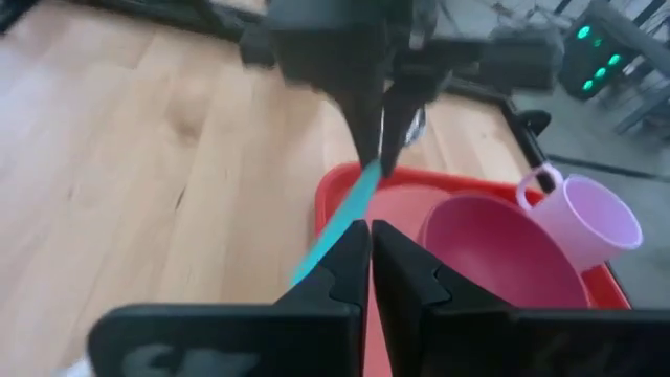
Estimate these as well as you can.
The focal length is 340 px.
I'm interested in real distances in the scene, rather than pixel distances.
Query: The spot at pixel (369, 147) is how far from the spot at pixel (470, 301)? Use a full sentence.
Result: Going straight from the spot at pixel (470, 301) to the spot at pixel (369, 147) covers 18.1 cm.
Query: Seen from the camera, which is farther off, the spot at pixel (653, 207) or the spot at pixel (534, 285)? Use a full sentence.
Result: In this photo, of the spot at pixel (653, 207) and the spot at pixel (534, 285), the more distant one is the spot at pixel (653, 207).
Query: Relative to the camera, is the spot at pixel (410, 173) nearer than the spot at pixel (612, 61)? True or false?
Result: true
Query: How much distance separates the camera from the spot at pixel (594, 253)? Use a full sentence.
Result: From where the picture was taken, the spot at pixel (594, 253) is about 33.7 cm away.
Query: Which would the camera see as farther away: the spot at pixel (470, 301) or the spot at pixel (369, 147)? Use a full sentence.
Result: Given the spot at pixel (470, 301) and the spot at pixel (369, 147), the farther one from the lens is the spot at pixel (369, 147).
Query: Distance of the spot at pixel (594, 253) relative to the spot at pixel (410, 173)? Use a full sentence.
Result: The estimated distance from the spot at pixel (594, 253) to the spot at pixel (410, 173) is 20.1 cm.
